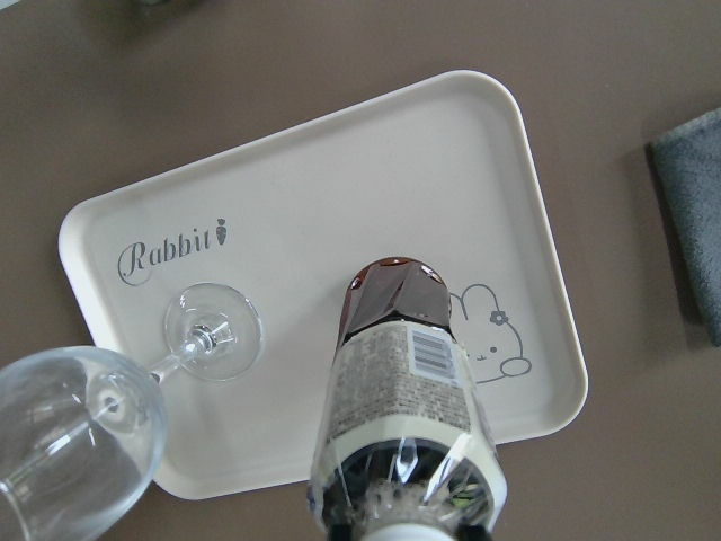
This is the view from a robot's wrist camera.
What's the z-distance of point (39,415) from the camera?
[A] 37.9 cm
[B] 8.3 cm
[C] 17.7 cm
[C] 17.7 cm

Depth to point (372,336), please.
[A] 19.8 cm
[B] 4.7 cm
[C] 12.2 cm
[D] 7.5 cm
[A] 19.8 cm

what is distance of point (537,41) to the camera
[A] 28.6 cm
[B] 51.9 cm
[A] 28.6 cm

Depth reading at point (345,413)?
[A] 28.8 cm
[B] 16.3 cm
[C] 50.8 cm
[B] 16.3 cm

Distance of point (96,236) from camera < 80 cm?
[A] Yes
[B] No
[A] Yes

